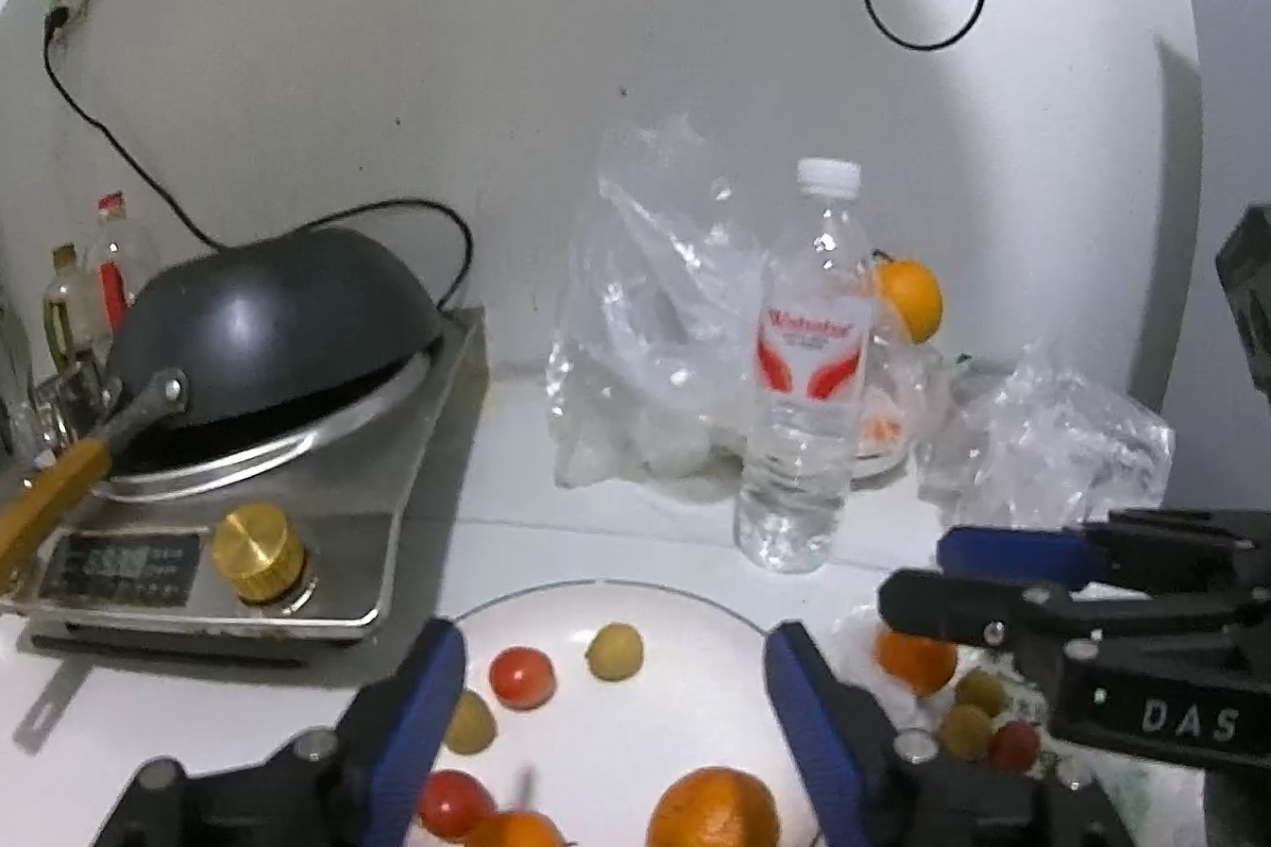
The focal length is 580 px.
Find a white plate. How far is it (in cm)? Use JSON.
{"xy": [595, 756], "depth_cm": 21.8}
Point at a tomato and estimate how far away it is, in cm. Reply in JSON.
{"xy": [521, 675], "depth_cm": 22.8}
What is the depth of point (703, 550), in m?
0.347
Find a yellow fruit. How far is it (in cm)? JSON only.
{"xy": [716, 828], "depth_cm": 15.0}
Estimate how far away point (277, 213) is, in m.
0.502
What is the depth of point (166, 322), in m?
0.287
